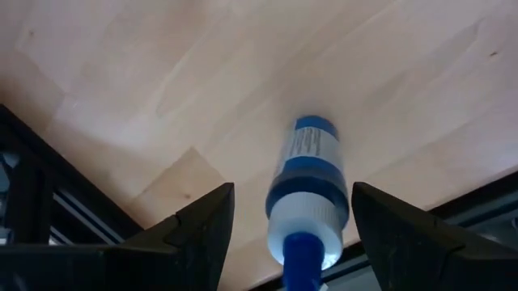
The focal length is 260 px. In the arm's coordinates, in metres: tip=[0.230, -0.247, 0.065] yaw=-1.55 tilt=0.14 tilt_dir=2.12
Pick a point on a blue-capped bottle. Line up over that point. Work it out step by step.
Blue-capped bottle: at (306, 200)
Where the gripper would land: (285, 193)
Offset right in the image: about 0.008 m
Offset up in the image: about 0.005 m, ignoring height (the point only appears below the landing spot because of the viewpoint)
Image right, in the arm's axes = (cos(yaw), sin(yaw)) = (cos(-1.55), sin(-1.55)) = (0.021, -1.000)
Image up, in the arm's axes = (-sin(yaw), cos(yaw)) = (1.000, 0.021)
Move = offset right * image right + offset up * image up = 0.008 * (0.021, -1.000) + 0.005 * (1.000, 0.021) = (0.005, -0.008) m
New position = tip + move = (0.230, -0.247) + (0.005, -0.008) = (0.235, -0.255) m
Length of the move = sqrt(0.005^2 + (-0.008)^2) = 0.009 m
Already lined up (within 0.02 m)? 0.009 < 0.02, so yes
